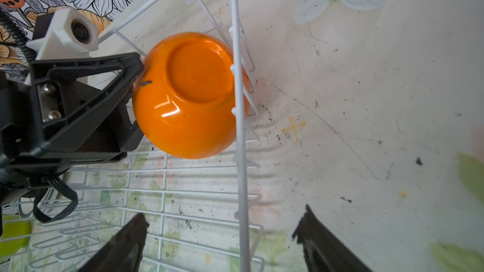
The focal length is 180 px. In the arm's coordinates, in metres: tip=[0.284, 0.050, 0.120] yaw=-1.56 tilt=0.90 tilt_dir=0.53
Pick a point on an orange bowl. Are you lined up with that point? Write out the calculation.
Orange bowl: at (183, 105)
Where the gripper would land if lowered vertically: (279, 198)
Gap right in the image: about -0.029 m
Gap up in the image: about 0.066 m
Image right, in the arm's axes = (cos(yaw), sin(yaw)) = (cos(-1.56), sin(-1.56)) = (0.011, -1.000)
Image up, in the arm's axes = (-sin(yaw), cos(yaw)) = (1.000, 0.011)
Move = gap right * image right + gap up * image up = -0.029 * (0.011, -1.000) + 0.066 * (1.000, 0.011) = (0.066, 0.030) m
Goal = tip + move = (0.284, 0.050) + (0.066, 0.030) = (0.350, 0.080) m
Distance to move = sqrt(0.066^2 + 0.030^2) = 0.072 m
Lined up (within 0.02 m)? 0.072 >= 0.02, so no
